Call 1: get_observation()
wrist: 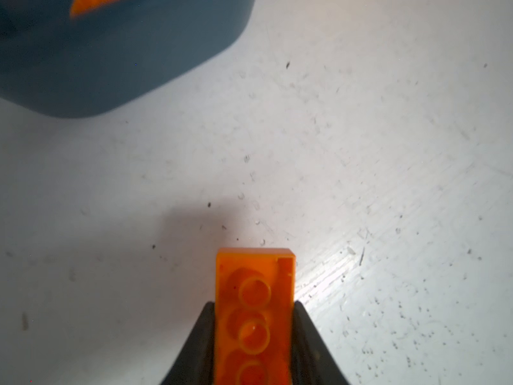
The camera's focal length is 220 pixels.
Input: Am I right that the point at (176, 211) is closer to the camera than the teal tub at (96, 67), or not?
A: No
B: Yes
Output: A
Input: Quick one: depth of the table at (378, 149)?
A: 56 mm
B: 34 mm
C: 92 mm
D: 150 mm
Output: D
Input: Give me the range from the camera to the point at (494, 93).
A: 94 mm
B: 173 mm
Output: B
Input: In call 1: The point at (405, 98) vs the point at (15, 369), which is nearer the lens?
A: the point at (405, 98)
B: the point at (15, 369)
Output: B
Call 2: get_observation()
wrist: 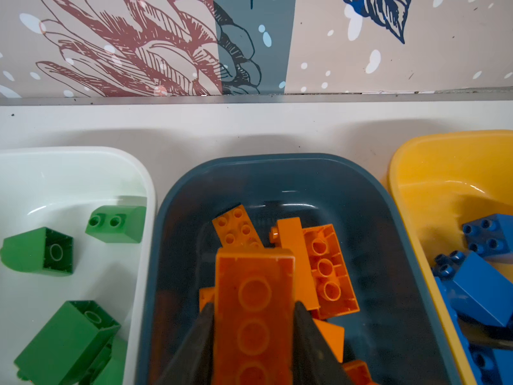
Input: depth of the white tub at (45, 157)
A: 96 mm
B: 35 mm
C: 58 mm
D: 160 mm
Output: D
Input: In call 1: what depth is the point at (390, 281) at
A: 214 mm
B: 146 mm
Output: B
